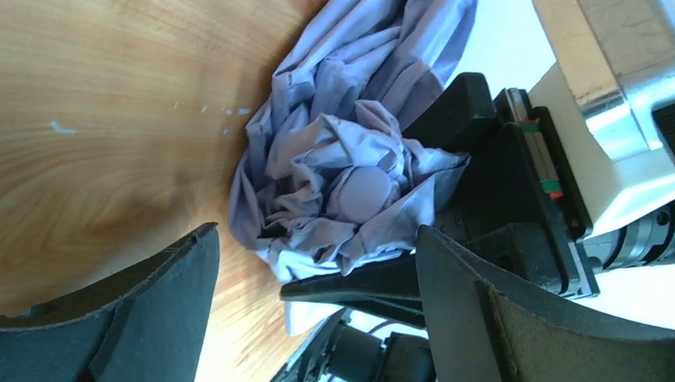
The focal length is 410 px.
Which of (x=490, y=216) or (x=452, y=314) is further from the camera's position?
(x=490, y=216)

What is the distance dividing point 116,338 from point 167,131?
0.229ft

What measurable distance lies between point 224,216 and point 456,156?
9.9 cm

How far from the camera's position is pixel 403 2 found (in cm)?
23.0

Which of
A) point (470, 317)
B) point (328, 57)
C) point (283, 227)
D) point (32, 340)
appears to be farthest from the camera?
point (328, 57)

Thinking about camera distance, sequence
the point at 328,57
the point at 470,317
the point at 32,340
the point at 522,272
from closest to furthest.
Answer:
the point at 32,340
the point at 470,317
the point at 522,272
the point at 328,57

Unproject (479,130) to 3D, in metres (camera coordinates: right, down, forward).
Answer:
(0.053, -0.023, 0.157)

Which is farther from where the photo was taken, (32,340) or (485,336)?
(485,336)

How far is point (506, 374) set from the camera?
0.080 m

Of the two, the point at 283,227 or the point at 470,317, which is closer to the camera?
the point at 470,317

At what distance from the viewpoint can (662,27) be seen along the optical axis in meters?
0.089

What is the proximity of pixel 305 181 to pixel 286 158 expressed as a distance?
0.049 feet

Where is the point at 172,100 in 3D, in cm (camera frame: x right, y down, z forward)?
(-5.0, -2.7, 12.1)

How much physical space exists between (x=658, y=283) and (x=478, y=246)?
28.19 inches

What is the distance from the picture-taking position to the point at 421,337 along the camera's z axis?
0.488 meters

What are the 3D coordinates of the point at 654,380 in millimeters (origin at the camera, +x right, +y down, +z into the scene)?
(37, 22, 50)

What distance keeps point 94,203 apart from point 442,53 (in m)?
0.198

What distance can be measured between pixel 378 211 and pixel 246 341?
161 millimetres

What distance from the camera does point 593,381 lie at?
0.057 metres

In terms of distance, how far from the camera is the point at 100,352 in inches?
2.59

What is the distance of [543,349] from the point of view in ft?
0.220

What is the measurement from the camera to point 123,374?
2.92 inches

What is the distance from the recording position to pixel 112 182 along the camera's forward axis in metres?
0.109
